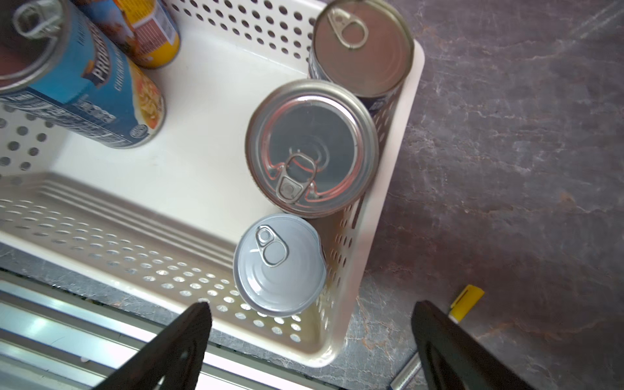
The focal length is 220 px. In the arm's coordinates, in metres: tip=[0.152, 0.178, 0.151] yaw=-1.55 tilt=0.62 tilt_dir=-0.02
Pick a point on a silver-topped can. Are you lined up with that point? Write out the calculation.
Silver-topped can: pixel (280, 272)
Spot straight below the gripper: (306, 276)
Offset right in the image ≈ -0.020 m
Offset up in the image ≈ 0.002 m
Image right, in the arm's axes = (cos(yaw), sin(yaw)) = (cos(-1.55), sin(-1.55)) = (0.021, -1.000)
Image up, in the arm's axes = (-sin(yaw), cos(yaw)) = (1.000, 0.021)
Move = offset right × image right + offset up × image up = -0.020 × (0.021, -1.000) + 0.002 × (1.000, 0.021) = (0.002, 0.020) m
Goal = tip + move = (0.152, 0.178) + (0.002, 0.020) = (0.154, 0.198) m
Distance to move = √(0.002² + 0.020²) = 0.02010 m
Lined up (within 0.02 m)? 0.02010 ≥ 0.02, so no
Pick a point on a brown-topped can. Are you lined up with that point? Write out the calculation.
Brown-topped can: pixel (362, 42)
Spot straight below the gripper: (306, 276)
Offset right in the image ≈ 0.037 m
Offset up in the image ≈ 0.157 m
Image right, in the arm's axes = (cos(yaw), sin(yaw)) = (cos(-1.55), sin(-1.55)) = (0.021, -1.000)
Image up, in the arm's axes = (-sin(yaw), cos(yaw)) = (1.000, 0.021)
Move = offset right × image right + offset up × image up = 0.037 × (0.021, -1.000) + 0.157 × (1.000, 0.021) = (0.158, -0.034) m
Goal = tip + move = (0.152, 0.178) + (0.158, -0.034) = (0.310, 0.144) m
Distance to move = √(0.158² + (-0.034)²) = 0.162 m
Lined up (within 0.02 m)? 0.162 ≥ 0.02, so no
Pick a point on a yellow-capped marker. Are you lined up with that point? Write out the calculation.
Yellow-capped marker: pixel (473, 293)
Spot straight below the gripper: (306, 276)
Offset right in the image ≈ 0.180 m
Offset up in the image ≈ -0.027 m
Image right, in the arm's axes = (cos(yaw), sin(yaw)) = (cos(-1.55), sin(-1.55)) = (0.021, -1.000)
Image up, in the arm's axes = (-sin(yaw), cos(yaw)) = (1.000, 0.021)
Move = offset right × image right + offset up × image up = 0.180 × (0.021, -1.000) + (-0.027) × (1.000, 0.021) = (-0.023, -0.181) m
Goal = tip + move = (0.152, 0.178) + (-0.023, -0.181) = (0.129, -0.003) m
Distance to move = √((-0.023)² + (-0.181)²) = 0.182 m
Lined up (within 0.02 m)? 0.182 ≥ 0.02, so no
